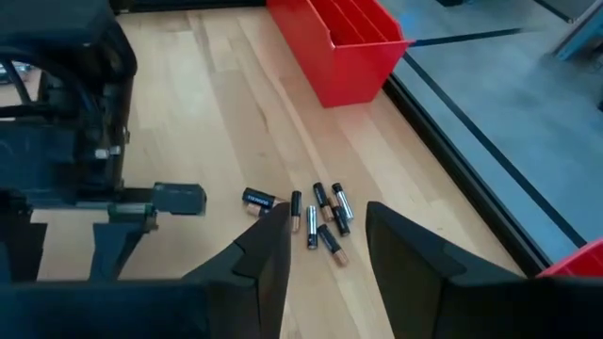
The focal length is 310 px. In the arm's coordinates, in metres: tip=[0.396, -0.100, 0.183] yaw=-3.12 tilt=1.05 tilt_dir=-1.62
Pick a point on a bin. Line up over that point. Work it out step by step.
Bin: pixel (342, 33)
Going straight down, the gripper lands at: (283, 330)
Gap right in the picture ≈ 0.070 m
Gap up in the picture ≈ 0.412 m
Picture right, in the arm's axes = (cos(yaw), sin(yaw)) = (cos(-3.12), sin(-3.12)) = (-1.000, -0.022)
Picture up, in the arm's axes = (-sin(yaw), cos(yaw)) = (0.022, -1.000)
Move = gap right * picture right + gap up * picture up = 0.070 * (-1.000, -0.022) + 0.412 * (0.022, -1.000) = (-0.061, -0.414) m
New position = tip + move = (0.396, -0.100) + (-0.061, -0.414) = (0.335, -0.514) m
Distance to move = sqrt((-0.061)^2 + (-0.414)^2) = 0.418 m
Lined up to begin with (within 0.02 m)? 0.418 >= 0.02, so no
